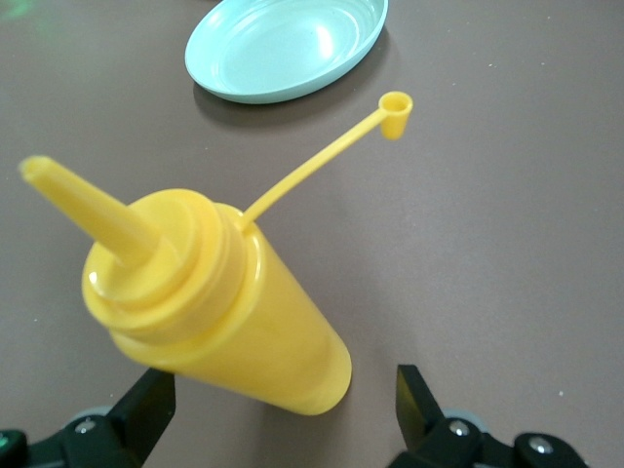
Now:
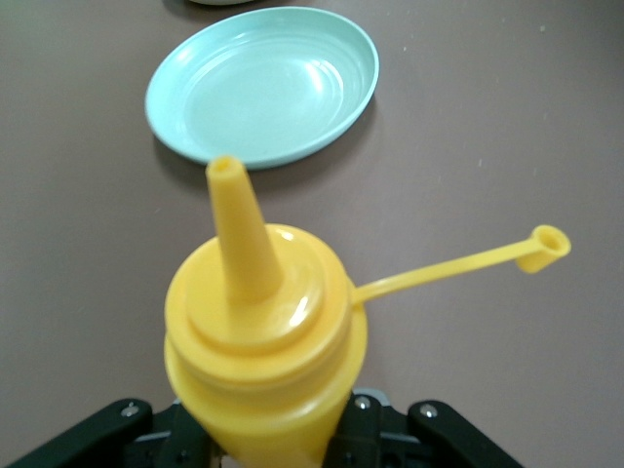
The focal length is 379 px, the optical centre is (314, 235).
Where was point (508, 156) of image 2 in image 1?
[516, 58]
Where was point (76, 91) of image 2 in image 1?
[123, 66]
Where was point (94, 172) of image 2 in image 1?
[147, 123]
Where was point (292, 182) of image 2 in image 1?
[321, 106]
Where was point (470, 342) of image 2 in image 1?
[492, 204]
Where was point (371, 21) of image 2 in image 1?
out of view
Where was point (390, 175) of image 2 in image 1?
[408, 88]
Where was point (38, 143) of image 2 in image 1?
[97, 110]
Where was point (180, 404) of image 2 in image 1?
on the gripper
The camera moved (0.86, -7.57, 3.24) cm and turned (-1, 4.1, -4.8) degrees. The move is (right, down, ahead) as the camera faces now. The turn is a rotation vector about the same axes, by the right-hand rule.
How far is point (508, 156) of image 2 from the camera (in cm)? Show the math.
Match in image 1: (516, 58)
Lens distortion: small
With the camera's turn undone = (516, 58) rotated by (1, -4.1, 4.8) degrees = (498, 72)
Shift in y = 72 - 156 = -84 px
Pixels from centre = 72 - 235 = -163 px
Depth = (focal length · move down - pixels from centre · move ahead) / shift = (379 · (-7.57) - (-163) · 3.24) / (-84) = (-2869.03 - (-528.12)) / (-84) = -2340.91 / (-84) = 27.9 cm
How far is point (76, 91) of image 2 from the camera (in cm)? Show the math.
Match in image 1: (123, 66)
Lens distortion: small
With the camera's turn undone = (123, 66) rotated by (1, -4.1, 4.8) degrees = (102, 34)
Shift in y = 34 - 91 = -57 px
Pixels from centre = 34 - 235 = -201 px
Depth = (focal length · move down - pixels from centre · move ahead) / shift = (379 · (-7.57) - (-201) · 3.24) / (-57) = (-2869.03 - (-651.24)) / (-57) = -2217.79 / (-57) = 38.9 cm
